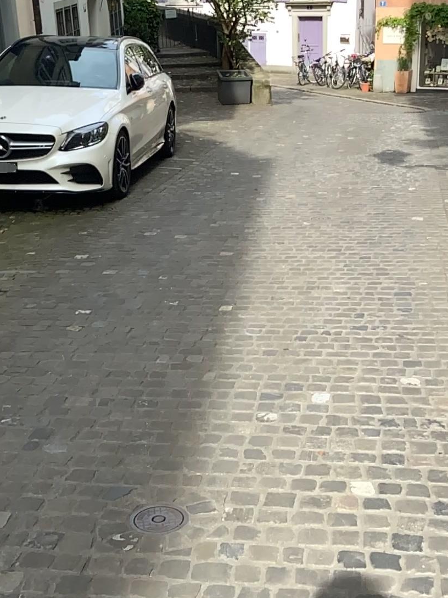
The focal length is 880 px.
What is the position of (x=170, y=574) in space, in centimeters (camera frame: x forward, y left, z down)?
(254, 15, 79)

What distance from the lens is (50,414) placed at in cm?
359

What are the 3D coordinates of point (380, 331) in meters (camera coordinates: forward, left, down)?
(4.34, -0.78, 0.16)

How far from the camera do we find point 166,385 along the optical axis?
12.5 feet

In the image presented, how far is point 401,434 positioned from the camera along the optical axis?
3.31 metres

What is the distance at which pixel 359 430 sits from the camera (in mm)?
3356

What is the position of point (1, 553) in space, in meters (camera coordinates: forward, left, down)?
(2.65, 0.66, 0.76)

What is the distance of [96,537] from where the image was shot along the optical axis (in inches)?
107

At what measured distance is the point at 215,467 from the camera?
313 centimetres

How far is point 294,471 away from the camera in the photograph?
10.1 ft

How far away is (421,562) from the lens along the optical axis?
8.35 feet

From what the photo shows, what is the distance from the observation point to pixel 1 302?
16.3ft
